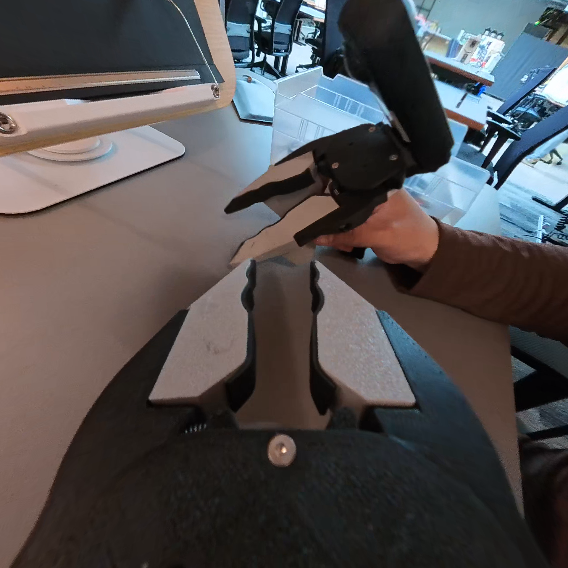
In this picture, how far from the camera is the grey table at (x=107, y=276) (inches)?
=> 7.7 inches.
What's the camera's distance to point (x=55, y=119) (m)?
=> 0.155 metres.
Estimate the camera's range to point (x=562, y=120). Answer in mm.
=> 1400 millimetres.
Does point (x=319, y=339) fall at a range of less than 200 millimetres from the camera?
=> Yep.
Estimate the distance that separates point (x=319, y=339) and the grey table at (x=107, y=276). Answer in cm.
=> 19.7 centimetres.
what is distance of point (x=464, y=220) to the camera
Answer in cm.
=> 41.8 centimetres.
